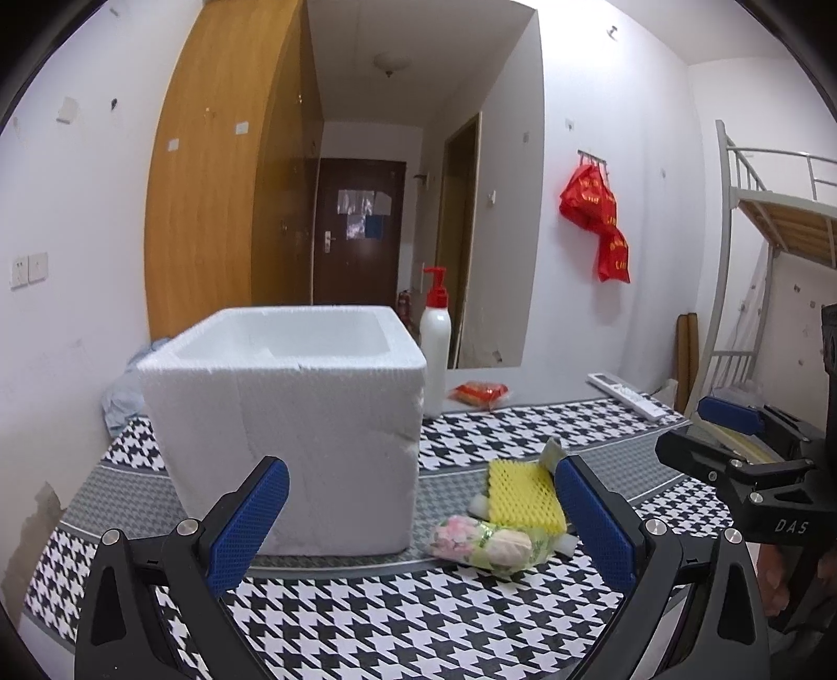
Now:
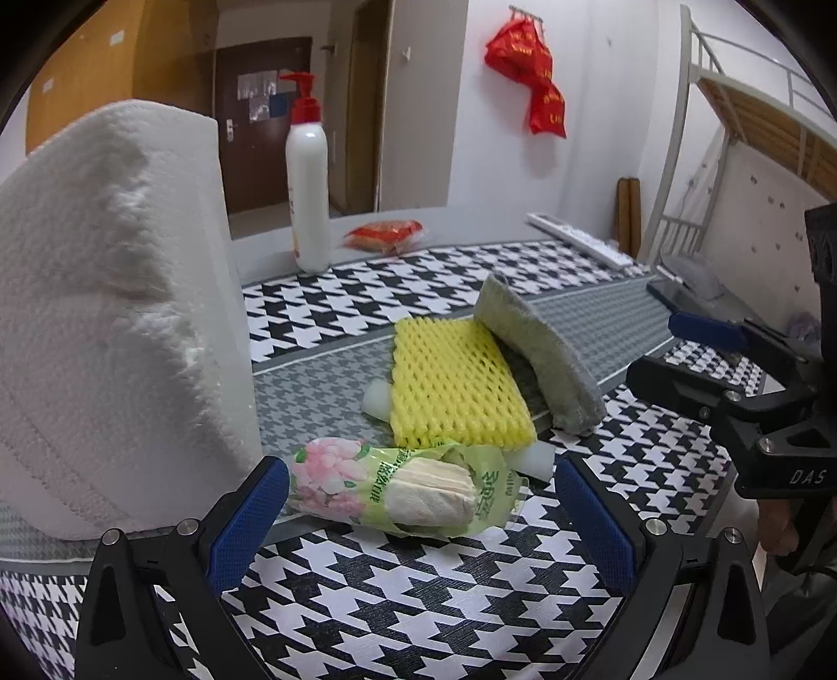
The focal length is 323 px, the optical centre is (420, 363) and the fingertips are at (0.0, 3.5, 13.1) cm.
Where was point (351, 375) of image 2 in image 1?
[461, 490]
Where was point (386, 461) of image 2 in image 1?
[489, 529]
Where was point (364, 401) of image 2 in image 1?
[469, 506]
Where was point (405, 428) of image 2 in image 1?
[497, 517]
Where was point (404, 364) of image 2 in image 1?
[496, 486]
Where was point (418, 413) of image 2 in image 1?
[504, 511]
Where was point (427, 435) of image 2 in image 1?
[508, 522]
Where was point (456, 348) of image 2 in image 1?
[526, 480]
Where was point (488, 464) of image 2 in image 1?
[539, 537]
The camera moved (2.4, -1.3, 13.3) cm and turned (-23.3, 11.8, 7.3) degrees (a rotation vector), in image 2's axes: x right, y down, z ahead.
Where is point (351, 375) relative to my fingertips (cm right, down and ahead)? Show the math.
Match in image 1: (461, 490)
Lens distortion: too large to triangulate
Estimated depth: about 19.8 cm
Right of the camera = (x - centre x) * depth / focal length = (351 - 420) * 19.8 / 323 = -4.2 cm
Down from the camera = (y - centre y) * depth / focal length = (375 - 363) * 19.8 / 323 = 0.7 cm
Offset = (right, down, depth) - fingertips = (-4.2, 0.7, 19.8) - (0.0, 3.5, 13.1) = (-4.2, -2.8, 6.7) cm
Between the fingers? no
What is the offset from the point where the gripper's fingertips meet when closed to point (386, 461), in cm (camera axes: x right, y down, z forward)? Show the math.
Match in image 1: (489, 529)
Lens distortion: too large to triangulate
Estimated depth: about 11.3 cm
Right of the camera = (x - centre x) * depth / focal length = (386 - 420) * 11.3 / 323 = -1.2 cm
Down from the camera = (y - centre y) * depth / focal length = (461 - 363) * 11.3 / 323 = 3.4 cm
Offset = (right, down, depth) - fingertips = (-1.2, 3.4, 11.3) - (0.0, 3.5, 13.1) = (-1.2, -0.1, -1.8) cm
Between the fingers? yes
